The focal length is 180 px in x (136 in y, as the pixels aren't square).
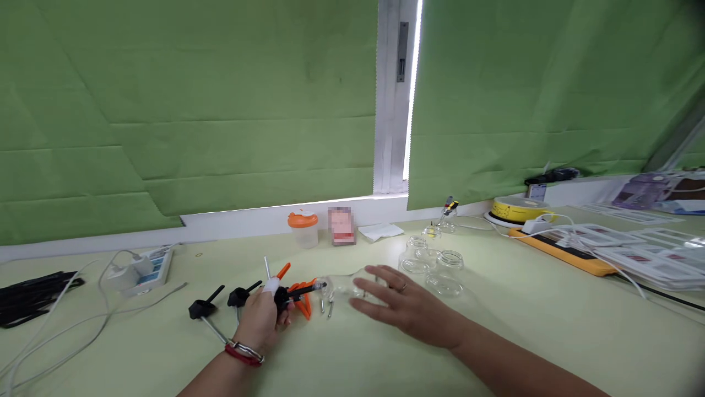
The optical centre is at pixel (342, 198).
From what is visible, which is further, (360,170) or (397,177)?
(397,177)

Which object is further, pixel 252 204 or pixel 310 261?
pixel 252 204

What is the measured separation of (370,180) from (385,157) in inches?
6.04

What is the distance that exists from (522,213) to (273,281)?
84.2 centimetres

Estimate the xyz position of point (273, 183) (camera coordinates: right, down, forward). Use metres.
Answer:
(-0.224, -0.065, 0.573)

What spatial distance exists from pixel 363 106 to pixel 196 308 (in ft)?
2.390

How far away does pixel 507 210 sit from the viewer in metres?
0.652

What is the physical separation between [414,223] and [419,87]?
621 mm

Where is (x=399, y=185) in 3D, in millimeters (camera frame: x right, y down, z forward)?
(241, -70, 743)

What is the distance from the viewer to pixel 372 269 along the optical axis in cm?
26.3

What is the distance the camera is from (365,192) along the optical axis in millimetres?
641

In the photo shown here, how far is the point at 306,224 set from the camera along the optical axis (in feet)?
1.767

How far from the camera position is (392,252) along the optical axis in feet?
1.753

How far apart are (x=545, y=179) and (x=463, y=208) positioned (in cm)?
41.1

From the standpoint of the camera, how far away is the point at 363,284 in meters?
0.235

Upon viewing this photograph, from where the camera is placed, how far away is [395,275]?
0.246 m

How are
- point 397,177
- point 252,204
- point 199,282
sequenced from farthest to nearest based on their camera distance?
point 397,177 → point 252,204 → point 199,282

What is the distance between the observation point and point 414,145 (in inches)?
23.93

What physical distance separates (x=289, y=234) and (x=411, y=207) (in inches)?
18.84

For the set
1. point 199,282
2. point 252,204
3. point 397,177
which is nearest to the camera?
point 199,282

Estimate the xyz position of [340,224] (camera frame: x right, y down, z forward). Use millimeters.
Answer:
(-7, 121, 611)

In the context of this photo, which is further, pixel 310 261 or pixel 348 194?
pixel 348 194

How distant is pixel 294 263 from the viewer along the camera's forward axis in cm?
52.2
